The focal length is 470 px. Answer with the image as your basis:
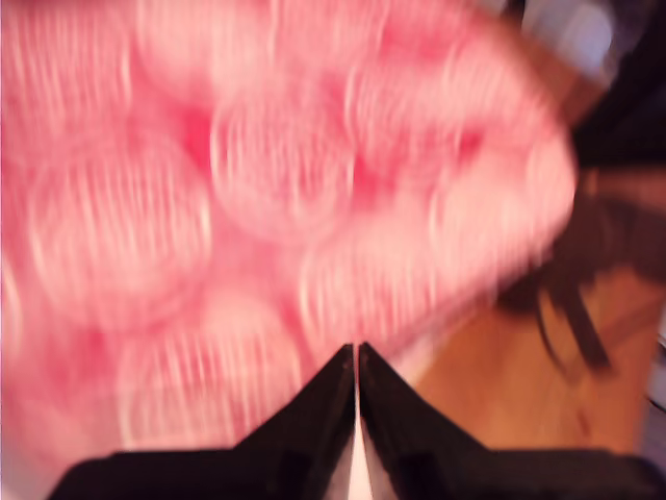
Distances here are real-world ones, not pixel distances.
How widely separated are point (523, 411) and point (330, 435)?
21.4 cm

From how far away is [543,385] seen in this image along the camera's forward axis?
0.908 ft

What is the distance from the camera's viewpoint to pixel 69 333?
0.201m

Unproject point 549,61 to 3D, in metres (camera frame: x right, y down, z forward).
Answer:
(0.189, -0.175, 0.427)

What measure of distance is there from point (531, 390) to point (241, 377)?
172 millimetres

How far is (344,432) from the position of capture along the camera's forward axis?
104 millimetres

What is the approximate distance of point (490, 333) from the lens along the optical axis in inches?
11.17

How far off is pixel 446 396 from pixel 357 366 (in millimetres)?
160

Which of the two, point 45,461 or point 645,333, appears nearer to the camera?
point 45,461

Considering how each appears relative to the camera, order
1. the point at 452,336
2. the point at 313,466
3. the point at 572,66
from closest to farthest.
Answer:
the point at 313,466
the point at 452,336
the point at 572,66

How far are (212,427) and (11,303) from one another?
0.349 feet

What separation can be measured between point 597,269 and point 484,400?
13.8 cm

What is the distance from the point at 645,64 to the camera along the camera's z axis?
229 millimetres

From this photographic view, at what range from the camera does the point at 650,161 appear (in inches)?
9.67

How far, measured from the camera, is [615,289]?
32.5 cm

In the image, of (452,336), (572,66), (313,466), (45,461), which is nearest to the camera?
(313,466)

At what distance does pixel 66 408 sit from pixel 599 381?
285mm

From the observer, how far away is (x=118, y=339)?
0.660 ft

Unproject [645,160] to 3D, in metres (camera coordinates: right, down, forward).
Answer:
(0.158, -0.049, 0.245)

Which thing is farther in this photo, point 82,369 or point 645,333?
point 645,333

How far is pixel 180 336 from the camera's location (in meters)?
0.203

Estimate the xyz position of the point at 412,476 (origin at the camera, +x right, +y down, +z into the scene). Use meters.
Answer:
(0.010, 0.032, 0.068)

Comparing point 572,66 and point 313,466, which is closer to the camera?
point 313,466
